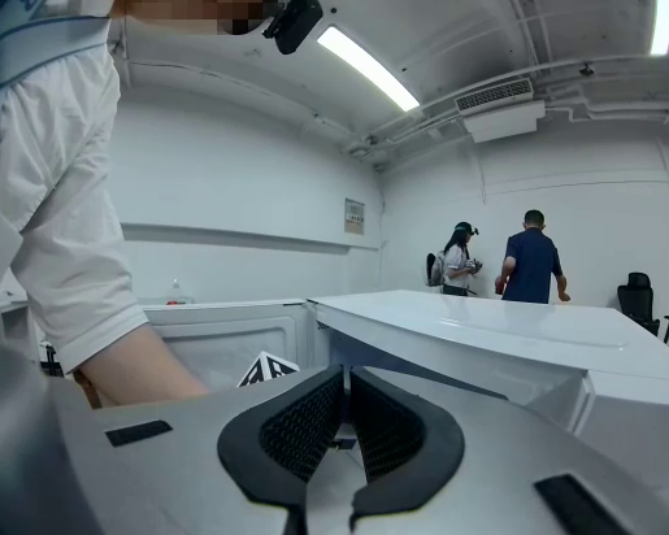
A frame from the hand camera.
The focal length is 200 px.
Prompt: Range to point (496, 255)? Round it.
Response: ~203 cm

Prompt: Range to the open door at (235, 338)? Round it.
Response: ~27 cm

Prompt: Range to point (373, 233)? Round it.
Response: ~331 cm

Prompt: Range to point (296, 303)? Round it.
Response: ~32 cm

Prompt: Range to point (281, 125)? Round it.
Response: ~221 cm

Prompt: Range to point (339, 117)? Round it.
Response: ~224 cm

